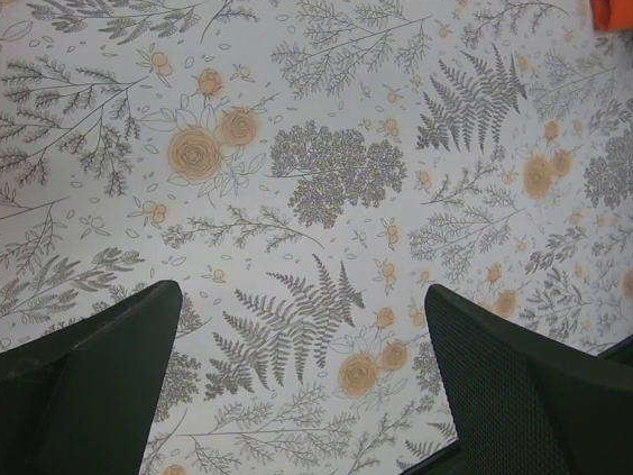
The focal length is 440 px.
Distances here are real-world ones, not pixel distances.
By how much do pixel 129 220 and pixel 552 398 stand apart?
0.30m

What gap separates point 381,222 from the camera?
1.315 feet

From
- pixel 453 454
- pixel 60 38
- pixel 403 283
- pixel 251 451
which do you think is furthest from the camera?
pixel 453 454

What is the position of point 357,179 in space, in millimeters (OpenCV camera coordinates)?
(36, -51, 388)

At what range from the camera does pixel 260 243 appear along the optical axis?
35.4 centimetres

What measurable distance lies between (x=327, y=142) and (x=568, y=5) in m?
0.34

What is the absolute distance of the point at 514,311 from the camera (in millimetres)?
479

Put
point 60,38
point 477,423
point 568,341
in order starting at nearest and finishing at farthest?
point 477,423 → point 60,38 → point 568,341

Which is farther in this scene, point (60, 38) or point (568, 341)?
point (568, 341)

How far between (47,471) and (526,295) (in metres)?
0.50

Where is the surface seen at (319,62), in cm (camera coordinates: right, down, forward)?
(0.2, -14.6, 36.7)

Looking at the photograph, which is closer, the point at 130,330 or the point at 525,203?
the point at 130,330

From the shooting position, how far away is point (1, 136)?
27.6 cm

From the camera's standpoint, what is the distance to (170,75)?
31.8cm

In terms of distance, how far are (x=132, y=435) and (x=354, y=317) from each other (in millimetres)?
296

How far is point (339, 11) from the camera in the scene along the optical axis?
0.37 m

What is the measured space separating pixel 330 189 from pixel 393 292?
0.375ft

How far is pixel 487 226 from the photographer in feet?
1.50

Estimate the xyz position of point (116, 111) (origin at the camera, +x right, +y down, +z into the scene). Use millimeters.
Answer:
(-141, -88, 304)

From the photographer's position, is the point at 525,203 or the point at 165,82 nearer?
the point at 165,82

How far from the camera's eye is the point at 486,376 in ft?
0.33

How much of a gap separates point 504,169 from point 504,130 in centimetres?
3.9

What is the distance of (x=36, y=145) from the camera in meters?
0.28
